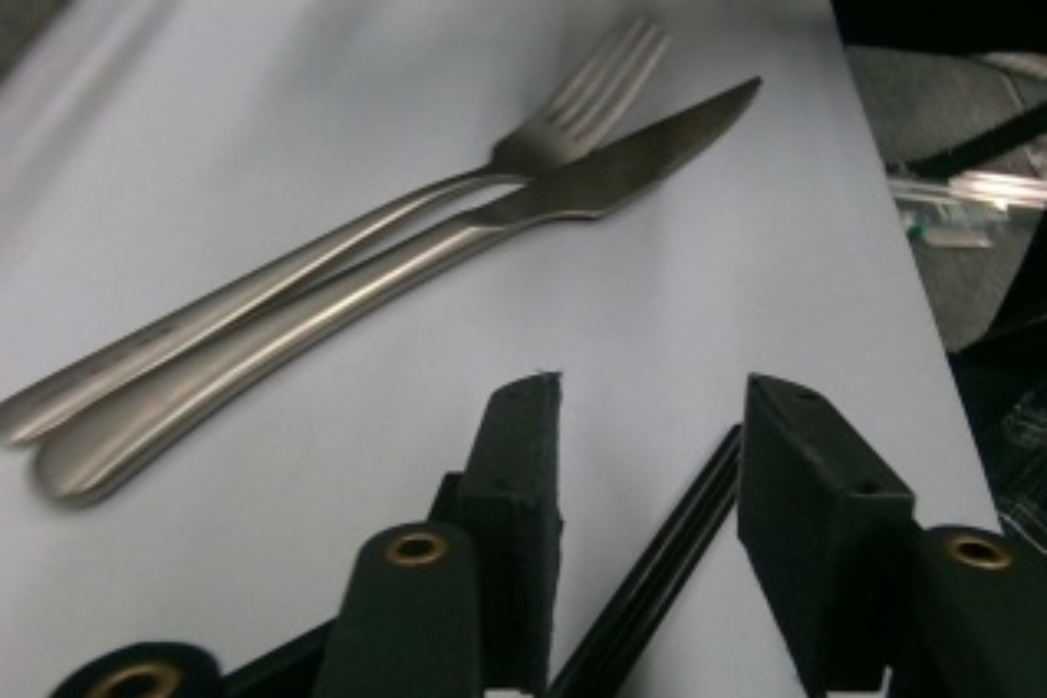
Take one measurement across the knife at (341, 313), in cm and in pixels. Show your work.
Real span ~ 22.7 cm
Endpoints: (40, 483), (757, 80)
Span in the image = sqrt((757 - 40)**2 + (483 - 80)**2) = 822 px
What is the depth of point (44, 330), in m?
0.160
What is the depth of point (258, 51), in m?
0.227
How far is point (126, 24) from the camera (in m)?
0.229
